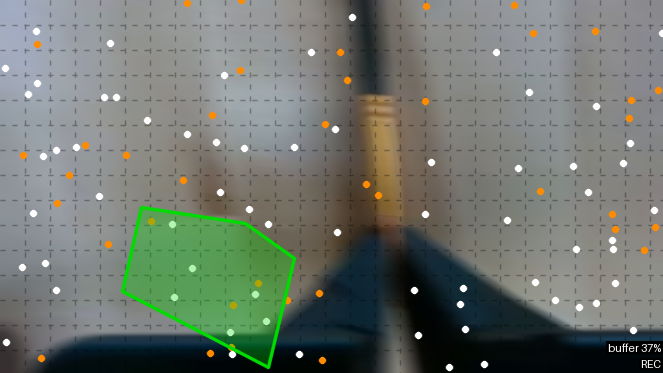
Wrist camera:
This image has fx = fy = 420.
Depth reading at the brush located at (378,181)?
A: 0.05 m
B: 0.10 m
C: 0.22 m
B
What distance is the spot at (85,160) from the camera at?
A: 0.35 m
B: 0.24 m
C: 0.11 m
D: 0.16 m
C
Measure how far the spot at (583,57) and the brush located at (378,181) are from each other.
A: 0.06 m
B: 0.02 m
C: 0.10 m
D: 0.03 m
A
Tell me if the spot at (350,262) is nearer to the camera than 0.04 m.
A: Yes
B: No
B
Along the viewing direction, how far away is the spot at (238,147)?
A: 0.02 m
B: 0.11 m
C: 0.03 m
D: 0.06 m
B
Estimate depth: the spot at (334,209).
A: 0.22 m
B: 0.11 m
B
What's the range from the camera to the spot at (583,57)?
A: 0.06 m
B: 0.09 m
B
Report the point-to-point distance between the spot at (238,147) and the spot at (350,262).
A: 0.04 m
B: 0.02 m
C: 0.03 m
A
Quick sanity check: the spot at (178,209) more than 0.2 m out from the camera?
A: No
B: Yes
A
